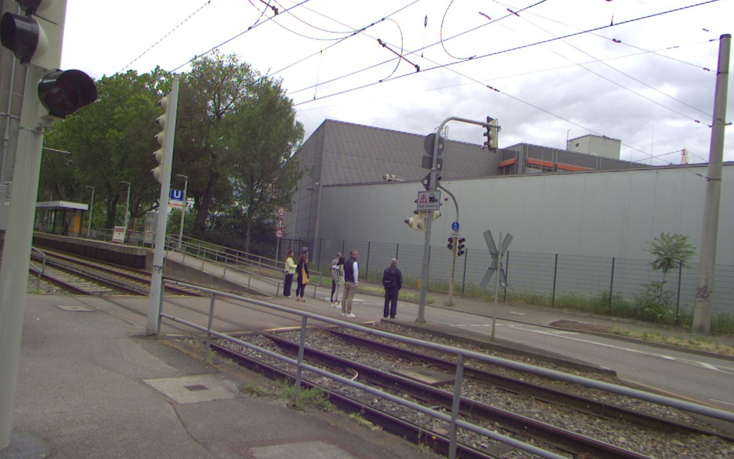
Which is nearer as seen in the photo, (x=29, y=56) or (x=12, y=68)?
(x=29, y=56)

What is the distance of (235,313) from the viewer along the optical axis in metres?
11.7

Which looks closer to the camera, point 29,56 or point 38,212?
point 29,56

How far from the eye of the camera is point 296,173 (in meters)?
36.0

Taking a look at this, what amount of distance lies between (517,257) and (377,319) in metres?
17.3

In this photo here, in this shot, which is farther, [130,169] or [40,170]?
[130,169]

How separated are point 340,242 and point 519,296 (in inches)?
679

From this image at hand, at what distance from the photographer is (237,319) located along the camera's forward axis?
10946 mm

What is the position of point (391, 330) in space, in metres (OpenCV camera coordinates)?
(0.59, 2.37, 12.11)

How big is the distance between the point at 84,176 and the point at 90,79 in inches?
2716

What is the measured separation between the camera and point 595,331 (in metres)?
18.0

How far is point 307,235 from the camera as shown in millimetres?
44861

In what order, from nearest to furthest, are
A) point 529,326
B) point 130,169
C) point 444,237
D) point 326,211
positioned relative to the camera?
point 529,326 → point 444,237 → point 326,211 → point 130,169

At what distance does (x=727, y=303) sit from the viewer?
860 inches

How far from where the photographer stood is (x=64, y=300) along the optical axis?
11.1 m

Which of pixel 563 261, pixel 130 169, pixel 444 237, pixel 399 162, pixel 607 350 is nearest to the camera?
pixel 607 350

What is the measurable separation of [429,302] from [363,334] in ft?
39.9

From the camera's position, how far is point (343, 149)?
140 ft

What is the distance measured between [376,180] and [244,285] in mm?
26087

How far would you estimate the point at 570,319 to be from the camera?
2132 centimetres

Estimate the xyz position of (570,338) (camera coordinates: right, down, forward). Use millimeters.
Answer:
(6199, 3188, 15372)

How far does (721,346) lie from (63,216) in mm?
48830

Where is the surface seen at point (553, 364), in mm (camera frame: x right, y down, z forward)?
(3546, 2474, 9575)
